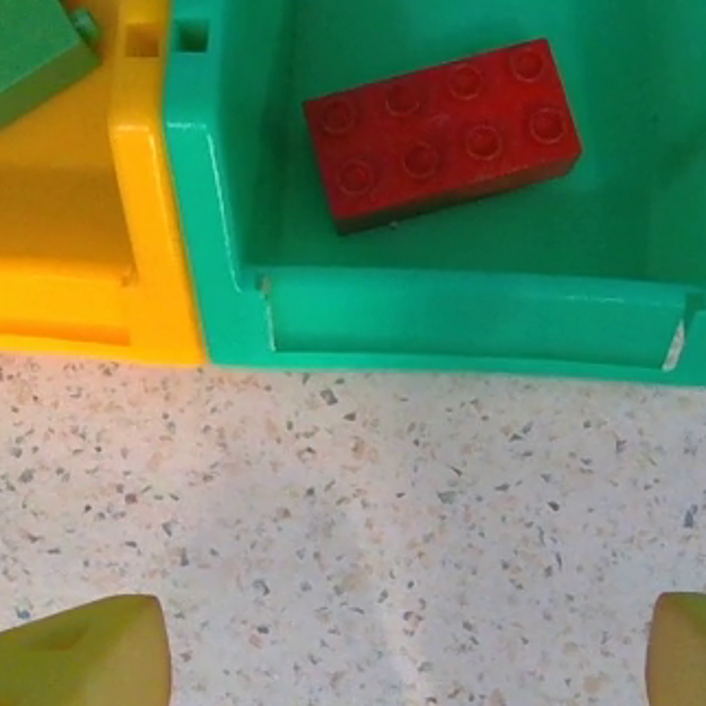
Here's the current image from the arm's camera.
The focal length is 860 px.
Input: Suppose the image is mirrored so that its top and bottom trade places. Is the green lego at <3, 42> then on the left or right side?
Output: left
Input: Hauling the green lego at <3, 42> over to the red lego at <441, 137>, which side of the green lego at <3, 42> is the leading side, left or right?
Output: right
